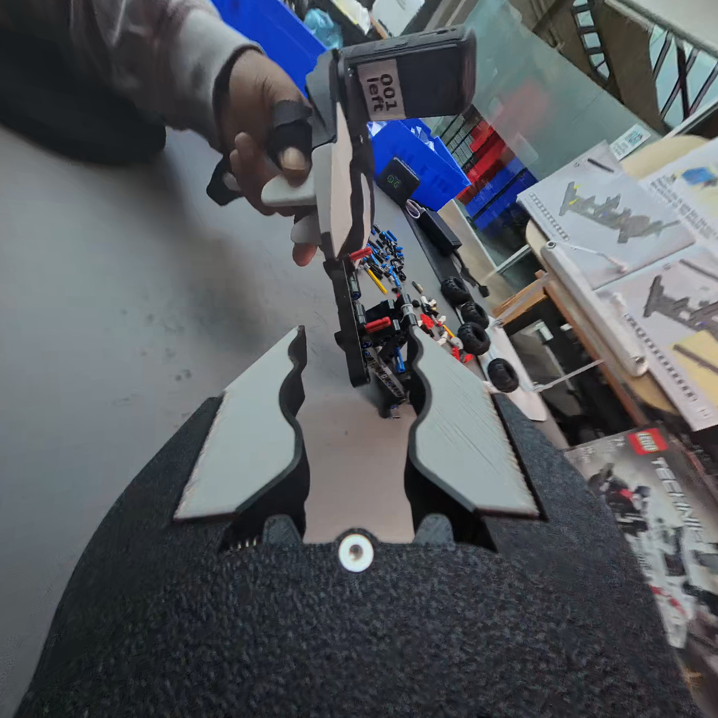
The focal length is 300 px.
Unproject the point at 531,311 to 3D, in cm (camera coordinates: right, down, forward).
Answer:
(111.2, -30.4, 193.7)

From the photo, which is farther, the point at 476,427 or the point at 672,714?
the point at 476,427

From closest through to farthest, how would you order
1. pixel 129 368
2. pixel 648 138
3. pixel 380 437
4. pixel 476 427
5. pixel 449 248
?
1. pixel 476 427
2. pixel 129 368
3. pixel 380 437
4. pixel 449 248
5. pixel 648 138

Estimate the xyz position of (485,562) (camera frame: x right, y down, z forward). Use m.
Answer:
(0.021, 0.034, 0.051)

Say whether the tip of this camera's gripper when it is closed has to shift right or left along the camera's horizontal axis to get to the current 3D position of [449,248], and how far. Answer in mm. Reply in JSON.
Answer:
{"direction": "right", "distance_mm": 194}

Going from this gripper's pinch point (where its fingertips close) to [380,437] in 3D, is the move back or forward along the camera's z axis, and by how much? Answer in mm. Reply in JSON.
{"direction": "forward", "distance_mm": 118}

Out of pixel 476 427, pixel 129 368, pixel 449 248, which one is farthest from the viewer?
pixel 449 248

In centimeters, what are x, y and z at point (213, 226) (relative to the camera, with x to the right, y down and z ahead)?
(-13.4, -12.3, 27.8)

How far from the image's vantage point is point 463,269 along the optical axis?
671 mm

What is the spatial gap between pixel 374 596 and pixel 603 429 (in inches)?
78.81

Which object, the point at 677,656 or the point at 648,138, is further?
the point at 648,138

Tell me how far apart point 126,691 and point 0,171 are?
294 mm

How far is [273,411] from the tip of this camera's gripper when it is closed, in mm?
77

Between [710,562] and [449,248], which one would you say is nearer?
[710,562]

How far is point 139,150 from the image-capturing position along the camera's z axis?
0.257 m

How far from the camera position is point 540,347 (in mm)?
3425

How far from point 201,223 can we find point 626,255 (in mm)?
514

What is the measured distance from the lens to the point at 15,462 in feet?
0.427

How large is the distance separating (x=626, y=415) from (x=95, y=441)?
1.896 metres

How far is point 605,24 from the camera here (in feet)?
11.383

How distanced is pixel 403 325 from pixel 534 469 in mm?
125

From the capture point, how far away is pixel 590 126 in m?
3.432

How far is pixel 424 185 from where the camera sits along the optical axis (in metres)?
0.709

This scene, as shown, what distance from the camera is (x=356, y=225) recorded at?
0.202 m

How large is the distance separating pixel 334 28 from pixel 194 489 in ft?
10.795

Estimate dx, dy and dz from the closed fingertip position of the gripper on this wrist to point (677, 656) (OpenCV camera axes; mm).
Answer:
(281, 276, 113)

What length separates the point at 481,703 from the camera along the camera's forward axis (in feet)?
0.123
